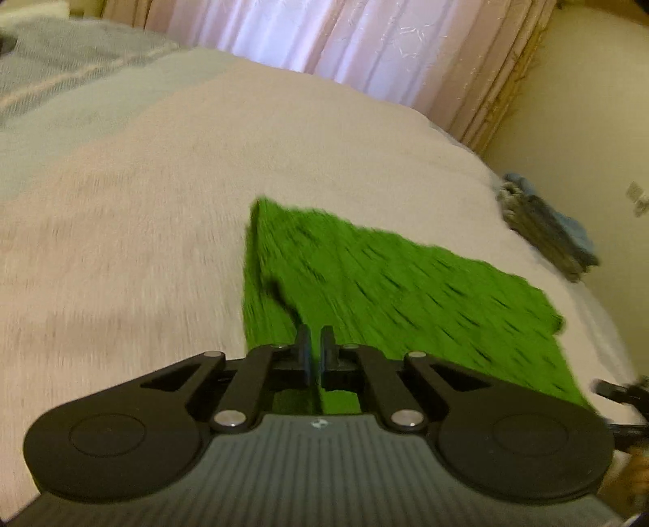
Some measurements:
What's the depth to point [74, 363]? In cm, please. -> 13.0 cm
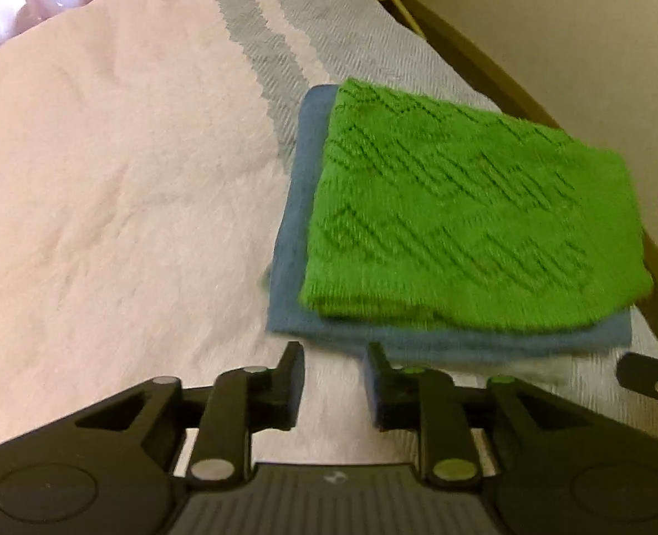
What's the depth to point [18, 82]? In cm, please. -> 59.0 cm
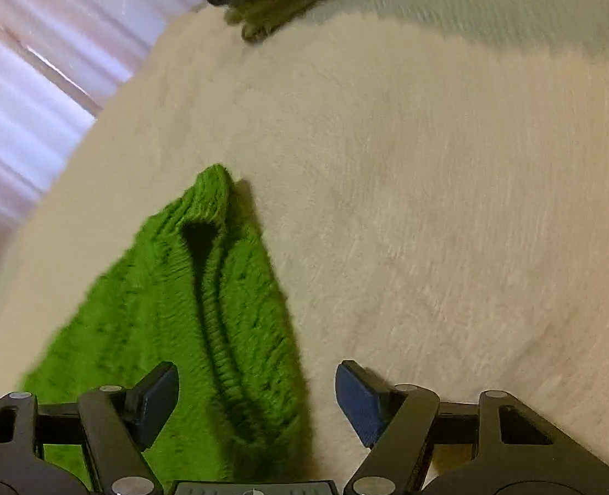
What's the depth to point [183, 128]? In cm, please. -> 44.9 cm
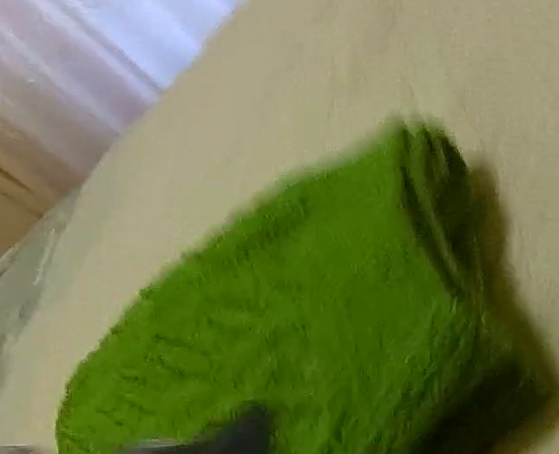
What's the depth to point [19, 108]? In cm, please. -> 205.3 cm
